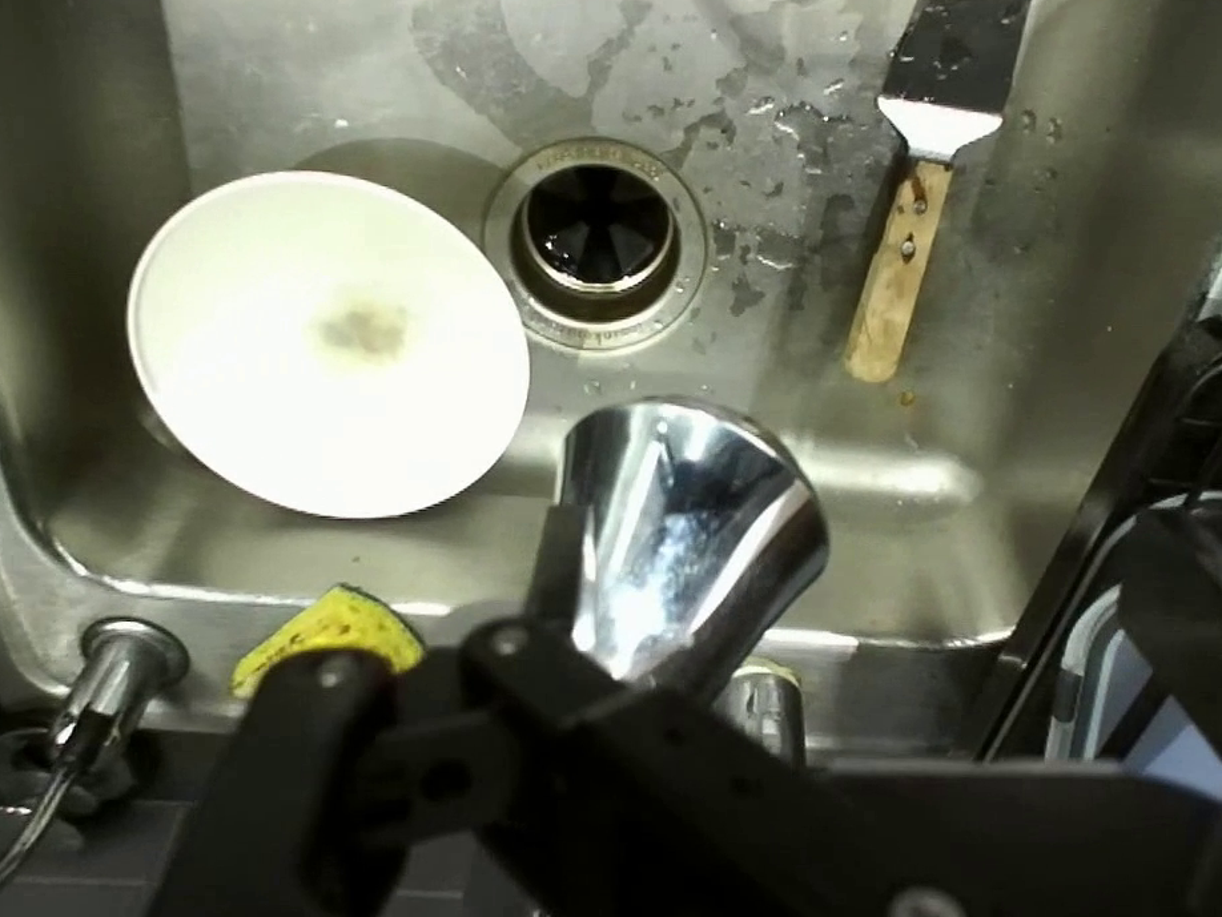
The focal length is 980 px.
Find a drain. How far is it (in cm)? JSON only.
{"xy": [593, 226], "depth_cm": 51.2}
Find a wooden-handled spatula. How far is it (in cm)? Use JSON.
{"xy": [953, 60], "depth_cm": 44.7}
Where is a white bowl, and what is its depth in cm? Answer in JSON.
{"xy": [326, 333], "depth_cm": 47.7}
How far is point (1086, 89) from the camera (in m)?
0.45
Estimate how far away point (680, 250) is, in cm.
50.9
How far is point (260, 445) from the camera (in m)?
0.48
